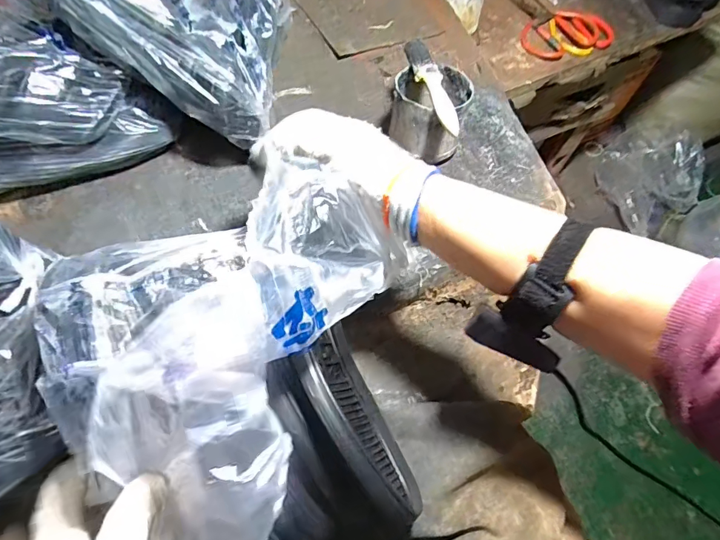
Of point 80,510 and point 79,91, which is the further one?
point 79,91

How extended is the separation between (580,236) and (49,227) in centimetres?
54.7

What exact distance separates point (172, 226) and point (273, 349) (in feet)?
0.863

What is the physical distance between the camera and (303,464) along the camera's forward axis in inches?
14.36

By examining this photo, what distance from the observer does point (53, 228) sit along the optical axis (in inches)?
20.29

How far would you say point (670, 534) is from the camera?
85.8 centimetres

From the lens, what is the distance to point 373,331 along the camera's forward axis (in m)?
0.507

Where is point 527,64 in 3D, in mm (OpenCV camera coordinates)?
(278, -341, 732)

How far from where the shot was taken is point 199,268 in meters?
0.365

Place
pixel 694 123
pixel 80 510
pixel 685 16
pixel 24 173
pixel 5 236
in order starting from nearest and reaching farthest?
pixel 80 510 < pixel 5 236 < pixel 24 173 < pixel 685 16 < pixel 694 123

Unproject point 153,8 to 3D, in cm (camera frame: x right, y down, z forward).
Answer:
(-20.4, -25.8, 44.5)

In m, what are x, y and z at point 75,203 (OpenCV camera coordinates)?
(-0.334, -0.078, 0.533)

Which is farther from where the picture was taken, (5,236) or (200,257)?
(5,236)

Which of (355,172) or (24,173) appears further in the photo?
(24,173)

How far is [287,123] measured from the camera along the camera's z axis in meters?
0.397

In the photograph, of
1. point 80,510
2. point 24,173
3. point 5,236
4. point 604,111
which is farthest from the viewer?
point 604,111

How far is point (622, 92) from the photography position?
1.236 meters

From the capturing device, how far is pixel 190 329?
0.920 feet

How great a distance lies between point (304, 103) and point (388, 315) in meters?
0.321

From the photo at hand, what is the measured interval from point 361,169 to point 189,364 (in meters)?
0.193

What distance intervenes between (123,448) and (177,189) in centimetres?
33.7

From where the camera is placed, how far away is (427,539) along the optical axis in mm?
403

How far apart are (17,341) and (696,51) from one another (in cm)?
153.7
